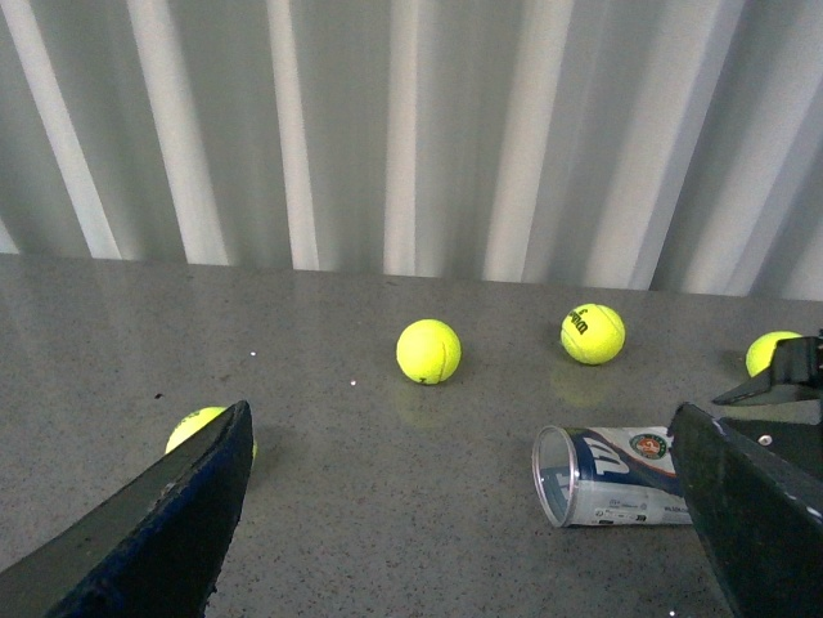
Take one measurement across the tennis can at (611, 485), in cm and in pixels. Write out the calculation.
True size: about 7.1 cm
Edges: (610, 428), (612, 524)
Size in pixels = sqrt((612 - 610)^2 + (524 - 428)^2) = 96 px
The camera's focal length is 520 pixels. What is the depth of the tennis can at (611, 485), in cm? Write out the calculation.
Depth = focal length * true size / size in pixels = 520 * 7.1 / 96 = 38.5 cm
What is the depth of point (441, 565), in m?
0.37
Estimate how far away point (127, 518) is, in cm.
6.8
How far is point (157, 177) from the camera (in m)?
0.71
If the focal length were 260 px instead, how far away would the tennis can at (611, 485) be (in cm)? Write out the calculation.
Depth = focal length * true size / size in pixels = 260 * 7.1 / 96 = 19.2 cm
